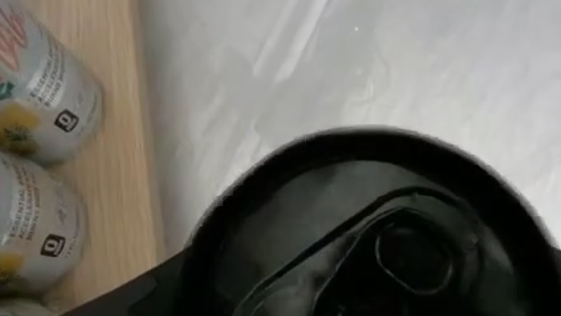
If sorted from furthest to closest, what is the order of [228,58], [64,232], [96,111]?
[228,58], [96,111], [64,232]

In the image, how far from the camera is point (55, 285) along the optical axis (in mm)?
177

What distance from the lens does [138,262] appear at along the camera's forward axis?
18.5 cm

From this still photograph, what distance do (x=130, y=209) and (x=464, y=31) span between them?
0.702 feet

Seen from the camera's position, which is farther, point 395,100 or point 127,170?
point 395,100

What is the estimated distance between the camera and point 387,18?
0.256 meters

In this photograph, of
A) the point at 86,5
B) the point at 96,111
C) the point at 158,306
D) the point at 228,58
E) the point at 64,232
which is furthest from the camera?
the point at 228,58

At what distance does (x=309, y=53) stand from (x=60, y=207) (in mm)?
158

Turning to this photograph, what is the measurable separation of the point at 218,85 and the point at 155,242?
106 mm

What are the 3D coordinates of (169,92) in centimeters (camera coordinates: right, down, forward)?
(-6.6, -3.9, 25.7)

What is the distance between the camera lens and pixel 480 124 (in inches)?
8.90

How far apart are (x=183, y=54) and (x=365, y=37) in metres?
0.113

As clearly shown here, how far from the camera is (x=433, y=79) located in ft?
0.783

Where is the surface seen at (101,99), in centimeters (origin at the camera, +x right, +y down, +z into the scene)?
(-8.5, -2.8, 20.7)

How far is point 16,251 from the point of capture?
14.6 centimetres

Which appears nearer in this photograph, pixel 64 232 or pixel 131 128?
pixel 64 232

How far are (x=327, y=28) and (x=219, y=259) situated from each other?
0.207m

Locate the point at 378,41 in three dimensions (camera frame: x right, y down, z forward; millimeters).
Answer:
(61, -72, 251)

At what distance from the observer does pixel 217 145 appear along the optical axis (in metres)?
0.241

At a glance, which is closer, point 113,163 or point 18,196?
point 18,196

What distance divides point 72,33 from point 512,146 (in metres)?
0.244

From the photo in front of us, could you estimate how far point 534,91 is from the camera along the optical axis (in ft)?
0.750

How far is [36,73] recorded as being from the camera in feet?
0.520
